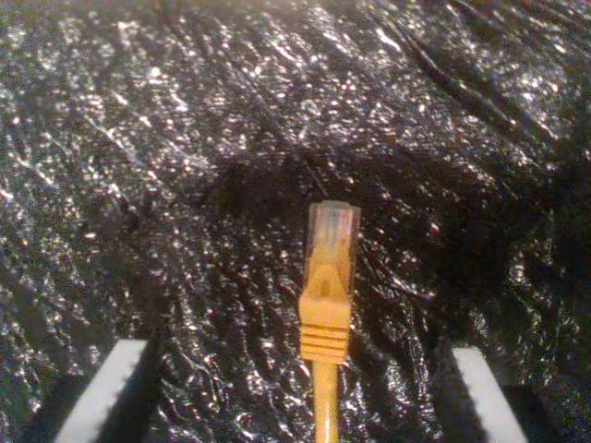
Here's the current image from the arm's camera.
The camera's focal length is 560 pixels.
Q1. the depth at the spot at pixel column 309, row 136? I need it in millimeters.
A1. The camera is 134 millimeters from the spot at pixel column 309, row 136.

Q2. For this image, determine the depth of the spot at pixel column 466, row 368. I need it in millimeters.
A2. Close to 104 millimeters.

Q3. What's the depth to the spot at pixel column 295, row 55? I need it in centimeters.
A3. Roughly 12.9 centimeters from the viewpoint.

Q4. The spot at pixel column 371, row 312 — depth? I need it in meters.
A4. It's 0.146 meters away.

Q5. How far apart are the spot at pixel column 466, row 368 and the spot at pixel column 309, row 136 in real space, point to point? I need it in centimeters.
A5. approx 6.3 centimeters

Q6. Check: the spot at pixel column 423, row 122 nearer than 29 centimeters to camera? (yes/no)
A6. yes

